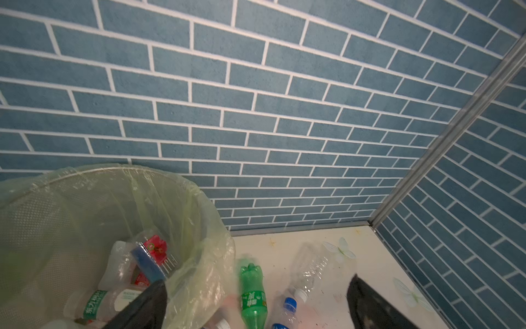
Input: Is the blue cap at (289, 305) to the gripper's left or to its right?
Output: right
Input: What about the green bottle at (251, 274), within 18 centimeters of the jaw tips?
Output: No.
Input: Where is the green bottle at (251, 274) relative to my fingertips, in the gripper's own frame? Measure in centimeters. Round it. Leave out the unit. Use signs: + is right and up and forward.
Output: (-1, -33, 26)
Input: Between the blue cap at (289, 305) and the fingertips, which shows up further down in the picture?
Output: The blue cap at (289, 305).
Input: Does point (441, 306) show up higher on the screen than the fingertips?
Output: No.
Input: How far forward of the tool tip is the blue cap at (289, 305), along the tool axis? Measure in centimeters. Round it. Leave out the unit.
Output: 22
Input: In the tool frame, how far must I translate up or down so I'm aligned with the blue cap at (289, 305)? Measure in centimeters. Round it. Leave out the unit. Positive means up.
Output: -38
